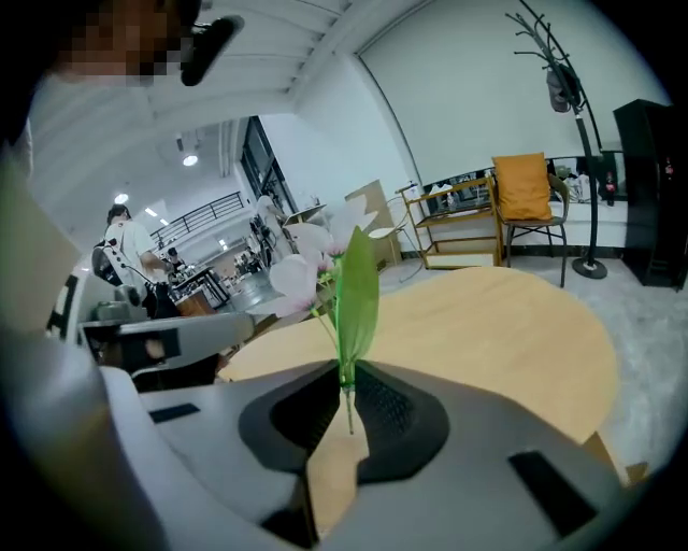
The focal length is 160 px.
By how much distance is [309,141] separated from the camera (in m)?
1.955

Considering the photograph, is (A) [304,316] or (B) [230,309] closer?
(A) [304,316]

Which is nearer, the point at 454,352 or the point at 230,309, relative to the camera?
the point at 454,352

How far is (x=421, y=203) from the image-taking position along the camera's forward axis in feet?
5.094

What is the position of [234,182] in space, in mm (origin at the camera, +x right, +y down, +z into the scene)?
(-4591, -3949, 5223)

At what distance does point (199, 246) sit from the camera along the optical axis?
4.639 metres

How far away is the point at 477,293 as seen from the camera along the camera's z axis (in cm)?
33.1

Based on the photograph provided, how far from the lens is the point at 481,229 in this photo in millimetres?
1170

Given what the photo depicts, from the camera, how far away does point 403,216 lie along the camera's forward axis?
1.669 metres

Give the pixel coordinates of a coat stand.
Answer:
(586, 161)

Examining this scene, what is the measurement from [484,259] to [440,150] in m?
1.098

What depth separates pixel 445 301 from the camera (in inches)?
14.18

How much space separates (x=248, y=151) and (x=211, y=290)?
4627mm

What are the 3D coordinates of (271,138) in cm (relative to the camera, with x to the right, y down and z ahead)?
(-154.6, -286.0, 248.4)

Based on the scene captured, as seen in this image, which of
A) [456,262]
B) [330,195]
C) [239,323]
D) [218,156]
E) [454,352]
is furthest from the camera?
[218,156]

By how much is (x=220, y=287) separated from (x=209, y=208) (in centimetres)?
459.0

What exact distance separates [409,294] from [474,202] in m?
1.497

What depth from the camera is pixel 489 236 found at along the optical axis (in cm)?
112.7
